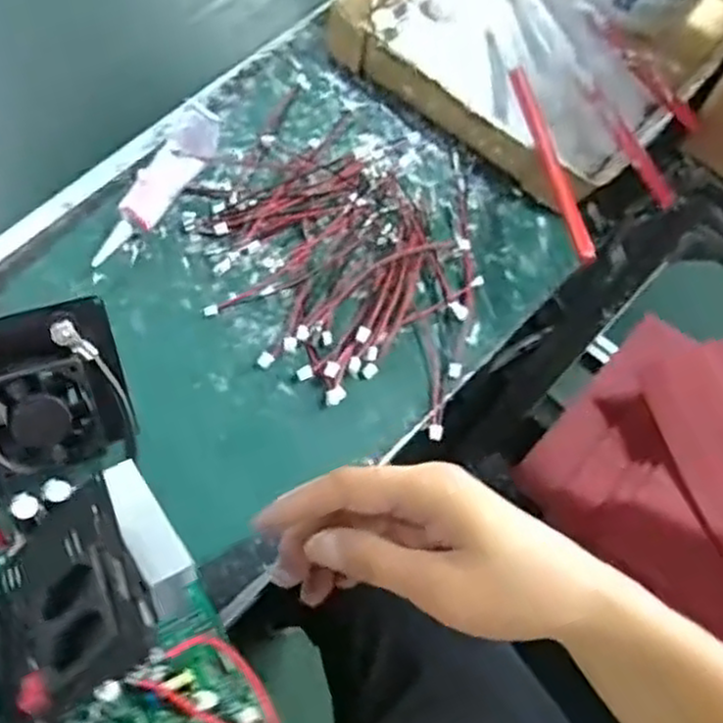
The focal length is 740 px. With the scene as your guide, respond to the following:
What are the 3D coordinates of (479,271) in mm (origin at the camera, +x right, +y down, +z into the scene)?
(74, -57, 522)

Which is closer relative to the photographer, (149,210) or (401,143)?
(149,210)

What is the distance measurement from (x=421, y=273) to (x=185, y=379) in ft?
0.576

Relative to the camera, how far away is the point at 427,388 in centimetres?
47.8

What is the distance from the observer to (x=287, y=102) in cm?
57.4

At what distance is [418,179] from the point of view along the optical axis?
1.818 feet

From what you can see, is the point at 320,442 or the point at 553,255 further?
the point at 553,255

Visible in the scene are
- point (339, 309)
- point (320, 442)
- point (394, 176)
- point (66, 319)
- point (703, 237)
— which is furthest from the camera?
point (703, 237)

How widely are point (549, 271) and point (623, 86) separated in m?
0.185

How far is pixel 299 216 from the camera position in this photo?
0.515m

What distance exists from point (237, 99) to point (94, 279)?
0.186 meters

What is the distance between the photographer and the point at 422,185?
55.1 cm

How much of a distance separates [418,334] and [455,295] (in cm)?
3.9

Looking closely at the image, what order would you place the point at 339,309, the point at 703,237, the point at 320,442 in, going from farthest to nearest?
the point at 703,237 → the point at 339,309 → the point at 320,442

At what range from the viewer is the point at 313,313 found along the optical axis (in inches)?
18.96

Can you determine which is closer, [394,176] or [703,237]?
[394,176]

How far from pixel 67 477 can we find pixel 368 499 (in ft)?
0.586

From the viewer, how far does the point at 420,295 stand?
1.679ft

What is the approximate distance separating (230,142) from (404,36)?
17.6cm

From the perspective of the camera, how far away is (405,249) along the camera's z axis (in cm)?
51.1

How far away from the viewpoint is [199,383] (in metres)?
0.452

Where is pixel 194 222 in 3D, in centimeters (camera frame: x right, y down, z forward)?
(-11.5, -9.2, 49.9)

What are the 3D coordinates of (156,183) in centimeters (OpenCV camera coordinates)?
(-14.2, -11.9, 50.3)
